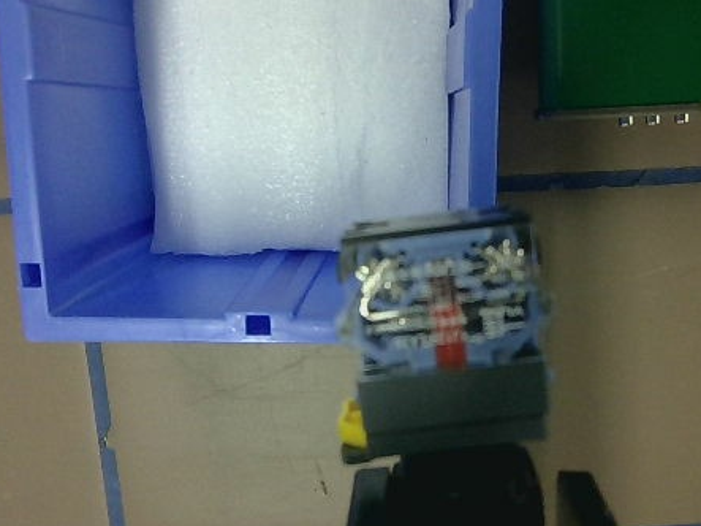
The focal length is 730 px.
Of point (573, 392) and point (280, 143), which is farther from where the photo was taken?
point (573, 392)

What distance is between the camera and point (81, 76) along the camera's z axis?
0.348 m

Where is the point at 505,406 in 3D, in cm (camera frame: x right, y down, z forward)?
(2.6, 2.4, 12.3)

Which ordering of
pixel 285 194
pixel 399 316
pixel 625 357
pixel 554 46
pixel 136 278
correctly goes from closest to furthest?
pixel 399 316, pixel 554 46, pixel 136 278, pixel 285 194, pixel 625 357

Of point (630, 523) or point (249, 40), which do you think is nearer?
point (249, 40)

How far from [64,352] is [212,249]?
0.132m

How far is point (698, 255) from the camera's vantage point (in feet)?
1.436

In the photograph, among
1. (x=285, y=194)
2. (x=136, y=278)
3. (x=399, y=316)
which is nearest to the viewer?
(x=399, y=316)

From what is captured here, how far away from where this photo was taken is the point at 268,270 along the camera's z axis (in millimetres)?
390

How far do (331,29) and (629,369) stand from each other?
27.6 centimetres

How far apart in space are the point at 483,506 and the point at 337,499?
14.99 inches

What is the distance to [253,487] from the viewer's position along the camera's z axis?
490mm

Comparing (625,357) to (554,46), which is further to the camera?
(625,357)

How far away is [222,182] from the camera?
414mm

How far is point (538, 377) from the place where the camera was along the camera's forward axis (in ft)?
0.397

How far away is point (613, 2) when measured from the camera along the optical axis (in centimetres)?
34.4

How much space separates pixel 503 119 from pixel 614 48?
0.091 m

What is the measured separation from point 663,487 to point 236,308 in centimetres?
32.1

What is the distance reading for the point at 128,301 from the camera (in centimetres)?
34.7

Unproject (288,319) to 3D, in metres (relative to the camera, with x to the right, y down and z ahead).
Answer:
(-0.026, 0.024, 0.318)

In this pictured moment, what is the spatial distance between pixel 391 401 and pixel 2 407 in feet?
1.429

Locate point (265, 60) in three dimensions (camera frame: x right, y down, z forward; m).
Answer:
(-0.046, -0.108, 0.399)

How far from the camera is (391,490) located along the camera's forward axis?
13.4 cm
